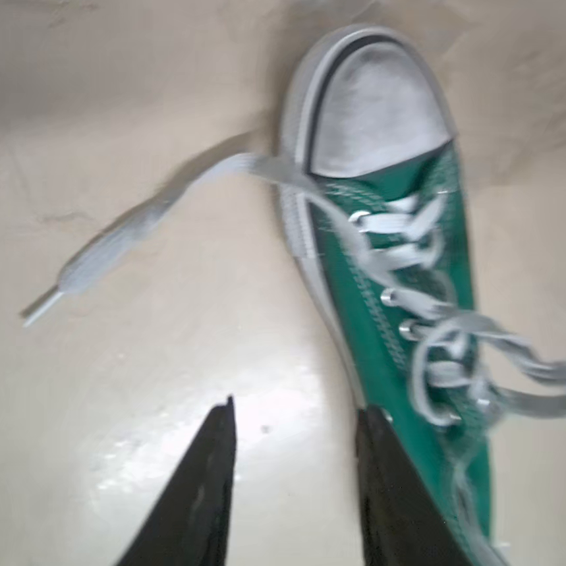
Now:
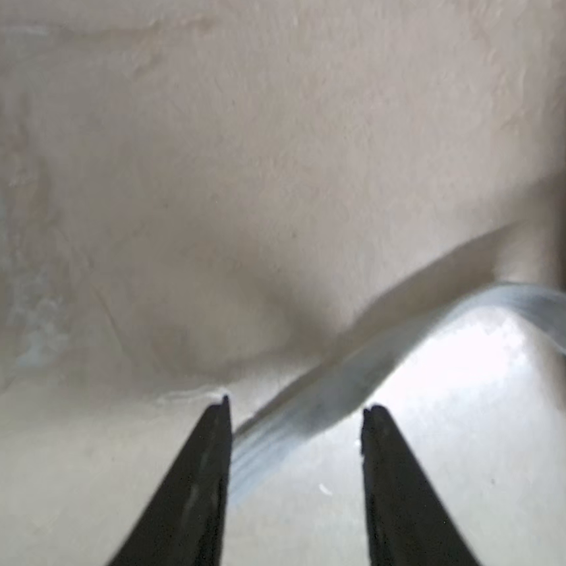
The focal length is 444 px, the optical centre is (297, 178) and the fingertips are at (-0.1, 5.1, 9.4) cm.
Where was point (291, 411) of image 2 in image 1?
[126, 224]
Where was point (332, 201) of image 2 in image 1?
[156, 108]
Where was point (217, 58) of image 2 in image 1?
[96, 25]
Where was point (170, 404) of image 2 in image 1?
[49, 221]
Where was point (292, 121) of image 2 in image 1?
[136, 64]
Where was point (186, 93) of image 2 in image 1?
[77, 40]
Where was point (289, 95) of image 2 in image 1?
[135, 50]
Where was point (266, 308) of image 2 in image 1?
[114, 164]
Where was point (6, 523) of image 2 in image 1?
out of view
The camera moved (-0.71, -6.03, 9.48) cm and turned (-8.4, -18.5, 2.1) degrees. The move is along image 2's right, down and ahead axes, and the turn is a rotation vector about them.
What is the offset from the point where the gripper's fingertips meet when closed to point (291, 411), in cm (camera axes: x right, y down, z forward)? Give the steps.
In image 1: (126, 224)
Lens distortion: small
Without the rotation = (126, 224) rotated by (8.4, 18.5, -2.1) degrees = (278, 161)
Shift in y = 161 − 411 = -250 px
Pixels from centre = 161 − 178 = -17 px
Depth = (focal length × move down − pixels from centre × move ahead) / shift = (444 × (-6.03) − (-17) × 9.48) / (-250) = (-2677.32 − (-161.16)) / (-250) = -2516.16 / (-250) = 10.1 cm
Right of the camera ≈ -0.1 cm
Down from the camera ≈ 5.0 cm
Offset = (right, down, depth) − fingertips = (-0.1, 5.0, 10.1) − (-0.1, 5.1, 9.4) = (0.0, -0.1, 0.7) cm
Is that point where the fingertips would close? maybe
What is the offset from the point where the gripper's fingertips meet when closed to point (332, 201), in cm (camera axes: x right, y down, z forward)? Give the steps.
In image 1: (156, 108)
Lens distortion: small
Without the rotation = (156, 108) rotated by (8.4, 18.5, -2.1) degrees = (298, 47)
Shift in y = 47 − 201 = -154 px
Pixels from centre = 47 − 178 = -131 px
Depth = (focal length × move down − pixels from centre × move ahead) / shift = (444 × (-6.03) − (-131) × 9.48) / (-154) = (-2677.32 − (-1241.88)) / (-154) = -1435.44 / (-154) = 9.3 cm
Right of the camera = (x − centre x) × depth / focal length = (332 − 297) × 9.3 / 444 = 0.7 cm
Down from the camera = (y − centre y) × depth / focal length = (201 − 178) × 9.3 / 444 = 0.5 cm
Offset = (right, down, depth) − fingertips = (0.7, 0.5, 9.3) − (-0.1, 5.1, 9.4) = (0.8, -4.6, -0.1) cm
Is that point where the fingertips would close? no
